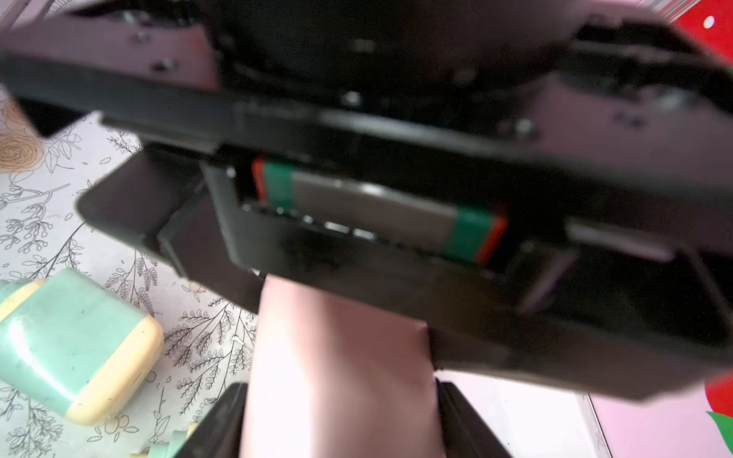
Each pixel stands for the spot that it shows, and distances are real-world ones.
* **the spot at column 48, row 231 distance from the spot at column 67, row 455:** 0.15m
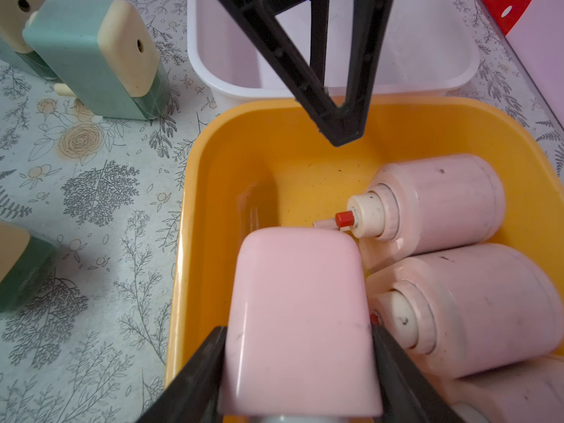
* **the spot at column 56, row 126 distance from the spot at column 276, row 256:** 0.28m
